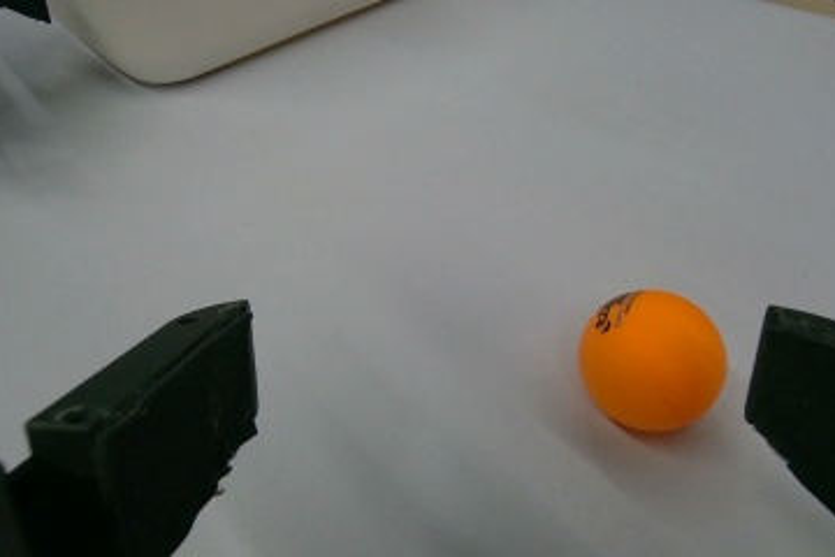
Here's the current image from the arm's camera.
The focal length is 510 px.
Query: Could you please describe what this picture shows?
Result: An orange ball with dark printing rests on a white surface between two dark gripper jaws, with part of a cream-coloured object visible at the top left.
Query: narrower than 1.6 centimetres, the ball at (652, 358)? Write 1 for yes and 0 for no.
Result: 0
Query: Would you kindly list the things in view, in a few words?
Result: Orange ball, dark gripper jaws, cream-coloured object, white surface
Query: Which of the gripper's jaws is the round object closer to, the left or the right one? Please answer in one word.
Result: Right
